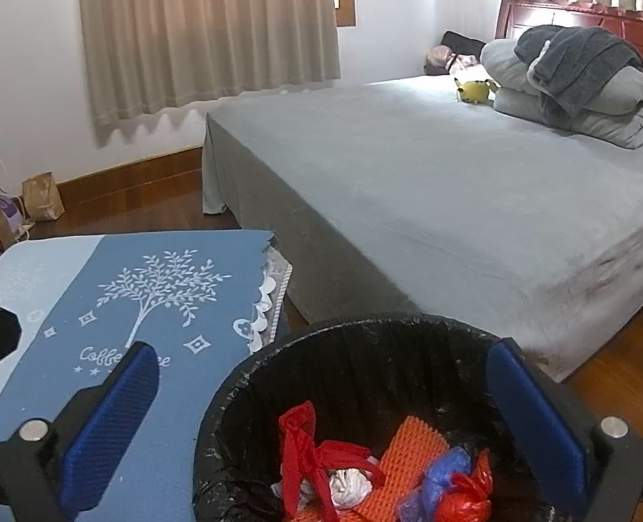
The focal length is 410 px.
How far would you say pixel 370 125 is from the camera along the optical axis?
1.359 metres

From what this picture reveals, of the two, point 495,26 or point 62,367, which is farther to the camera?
point 495,26

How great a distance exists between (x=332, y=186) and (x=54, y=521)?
93.2 cm

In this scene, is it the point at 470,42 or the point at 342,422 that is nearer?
the point at 342,422

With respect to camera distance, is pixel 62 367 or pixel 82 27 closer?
pixel 62 367

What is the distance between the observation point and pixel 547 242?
2.167 ft

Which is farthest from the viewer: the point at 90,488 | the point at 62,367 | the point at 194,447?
the point at 62,367

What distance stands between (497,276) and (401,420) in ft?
0.938

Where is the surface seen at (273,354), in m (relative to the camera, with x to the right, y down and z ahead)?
(-0.050, 0.099, 0.420)

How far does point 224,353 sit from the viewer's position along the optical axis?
1.487ft

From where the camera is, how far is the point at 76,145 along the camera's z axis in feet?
6.573

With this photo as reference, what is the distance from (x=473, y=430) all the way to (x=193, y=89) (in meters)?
2.265

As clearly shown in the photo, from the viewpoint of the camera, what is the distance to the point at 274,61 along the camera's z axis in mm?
2207

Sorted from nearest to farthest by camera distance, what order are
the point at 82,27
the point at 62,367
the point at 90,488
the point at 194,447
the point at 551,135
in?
the point at 90,488
the point at 194,447
the point at 62,367
the point at 551,135
the point at 82,27

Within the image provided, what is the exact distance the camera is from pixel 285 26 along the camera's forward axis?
2144 millimetres

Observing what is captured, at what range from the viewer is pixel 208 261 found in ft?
2.031

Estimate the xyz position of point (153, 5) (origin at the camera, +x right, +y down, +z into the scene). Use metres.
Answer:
(-0.929, -1.369, 1.765)

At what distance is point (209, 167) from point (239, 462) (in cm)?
174.5

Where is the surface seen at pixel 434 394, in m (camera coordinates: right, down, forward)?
(0.132, 0.159, 0.452)

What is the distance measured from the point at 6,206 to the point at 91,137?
0.660 m

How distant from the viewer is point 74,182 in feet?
6.842

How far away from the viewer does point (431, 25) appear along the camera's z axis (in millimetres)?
2683

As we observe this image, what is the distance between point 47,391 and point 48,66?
6.980ft
